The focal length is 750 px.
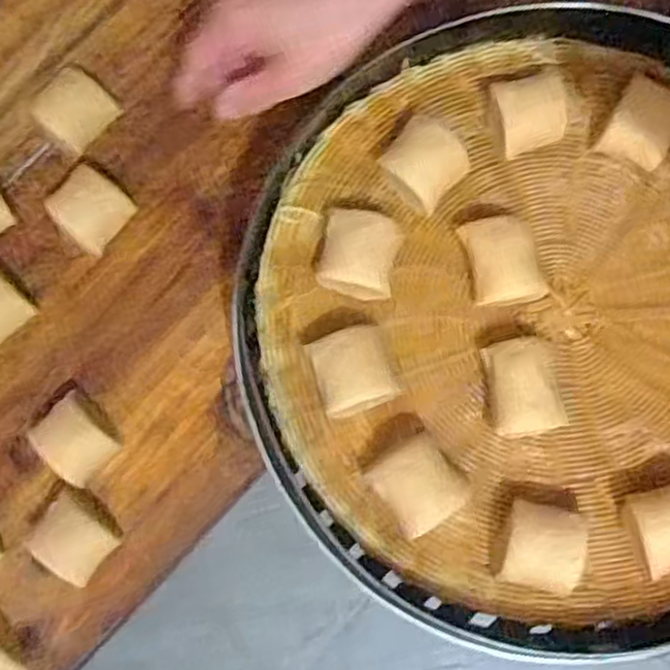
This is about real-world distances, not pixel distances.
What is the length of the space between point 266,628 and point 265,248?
0.824 metres

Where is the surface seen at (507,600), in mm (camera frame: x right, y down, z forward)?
(119, 183, 501)

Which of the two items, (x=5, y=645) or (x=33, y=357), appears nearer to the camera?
(x=5, y=645)

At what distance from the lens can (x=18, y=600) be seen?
21.86 inches

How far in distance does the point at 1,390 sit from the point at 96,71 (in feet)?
0.945

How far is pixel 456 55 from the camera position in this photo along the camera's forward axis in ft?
1.920

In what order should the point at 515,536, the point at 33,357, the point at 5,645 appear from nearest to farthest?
the point at 515,536 < the point at 5,645 < the point at 33,357

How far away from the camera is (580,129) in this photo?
576 millimetres

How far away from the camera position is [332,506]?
0.516m

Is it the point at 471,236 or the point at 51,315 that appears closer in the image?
the point at 471,236

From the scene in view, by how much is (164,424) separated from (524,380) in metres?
0.282

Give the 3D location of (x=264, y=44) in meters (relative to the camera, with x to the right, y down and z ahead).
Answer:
(-0.042, -0.175, 0.464)

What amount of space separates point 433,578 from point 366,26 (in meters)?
0.357

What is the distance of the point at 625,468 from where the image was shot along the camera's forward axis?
1.717ft

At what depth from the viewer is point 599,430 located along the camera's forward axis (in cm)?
53.3

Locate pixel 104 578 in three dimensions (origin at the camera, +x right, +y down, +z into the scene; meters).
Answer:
(-0.173, 0.184, 0.559)

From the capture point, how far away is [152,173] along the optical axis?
0.662 m

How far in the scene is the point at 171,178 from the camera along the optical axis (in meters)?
0.662

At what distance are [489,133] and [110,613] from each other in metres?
0.461

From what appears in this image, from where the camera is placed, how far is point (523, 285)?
0.524m

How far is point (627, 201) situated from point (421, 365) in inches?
8.01

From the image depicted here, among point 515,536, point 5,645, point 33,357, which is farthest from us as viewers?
point 33,357
